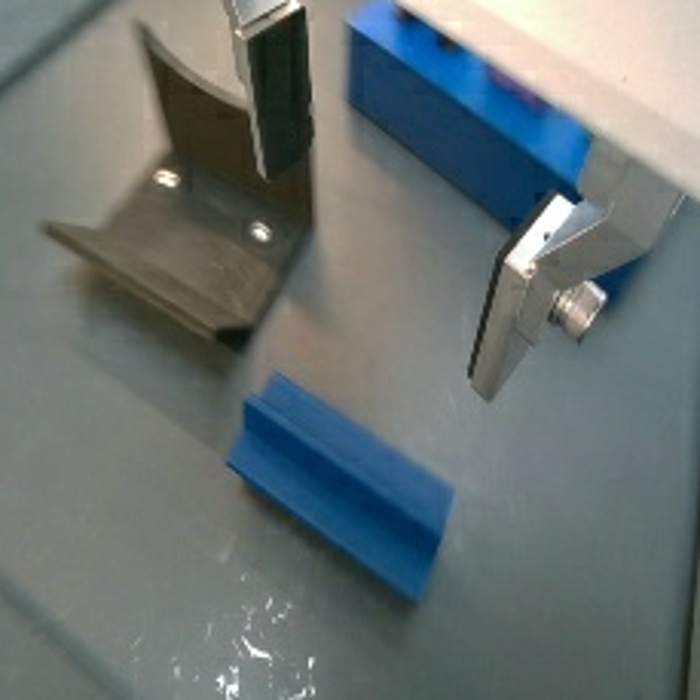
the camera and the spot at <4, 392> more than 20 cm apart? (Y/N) Y
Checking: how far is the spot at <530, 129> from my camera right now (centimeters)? 29.0 cm
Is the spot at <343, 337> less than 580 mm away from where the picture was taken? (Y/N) Y
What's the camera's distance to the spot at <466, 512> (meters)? 0.244 m
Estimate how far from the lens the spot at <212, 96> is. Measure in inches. 11.3 in
